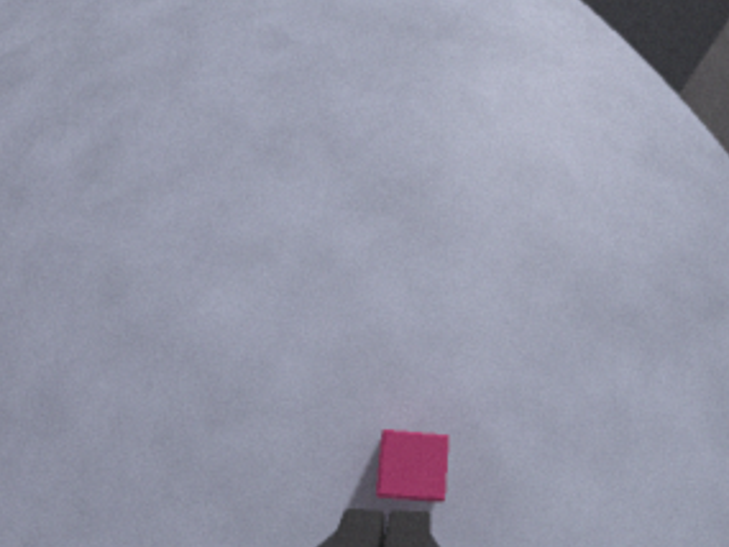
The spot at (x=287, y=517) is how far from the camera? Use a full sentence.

From the viewpoint of this photo, the spot at (x=287, y=517) is 16.6 cm away.

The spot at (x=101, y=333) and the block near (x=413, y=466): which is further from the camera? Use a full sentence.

Looking at the spot at (x=101, y=333) and the block near (x=413, y=466), the one further back is the spot at (x=101, y=333).

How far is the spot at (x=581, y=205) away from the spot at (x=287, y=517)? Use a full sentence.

The real-world distance between the spot at (x=581, y=205) and the spot at (x=287, y=517) is approximately 19.5 cm.

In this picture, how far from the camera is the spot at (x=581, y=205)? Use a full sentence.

The camera sees the spot at (x=581, y=205) at a depth of 23.0 cm.

